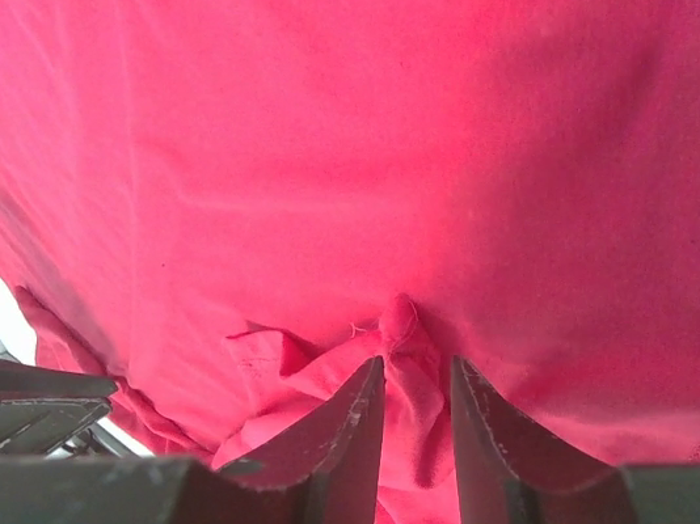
> Is the cloth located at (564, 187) within 4 cm of the gripper's line of approach? Reply YES or NO.
NO
> Please estimate how far the cloth lies ahead of the gripper tips along its pointing axis.
The fingertips would draw even with the cloth after a forward move of 1.0 cm.
